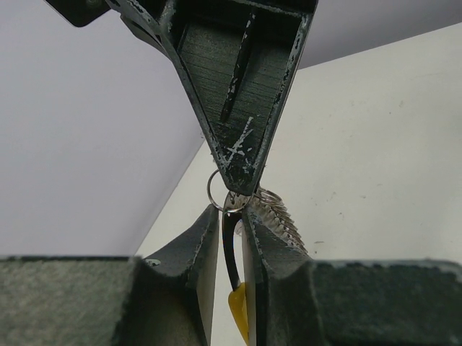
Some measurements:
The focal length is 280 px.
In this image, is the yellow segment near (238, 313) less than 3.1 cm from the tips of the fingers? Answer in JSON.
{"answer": false}

